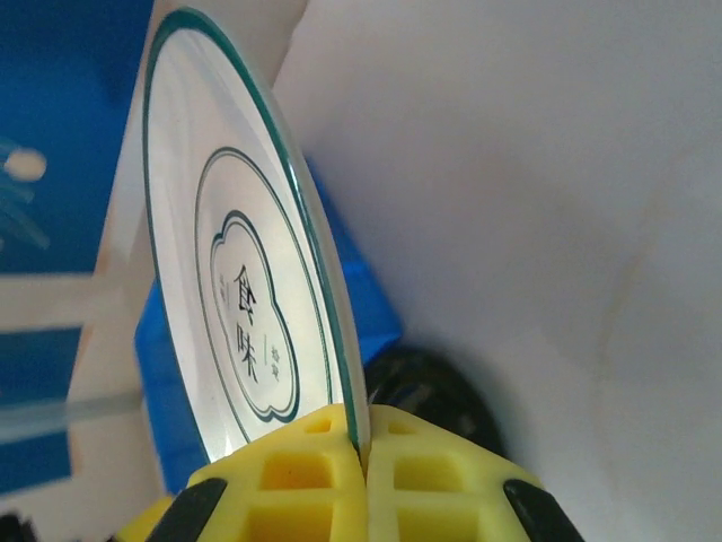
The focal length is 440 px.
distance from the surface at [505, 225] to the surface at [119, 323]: 70 cm
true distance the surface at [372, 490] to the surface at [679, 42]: 25 cm
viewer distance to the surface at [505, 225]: 28 cm
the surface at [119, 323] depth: 75 cm
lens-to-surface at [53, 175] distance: 50 cm
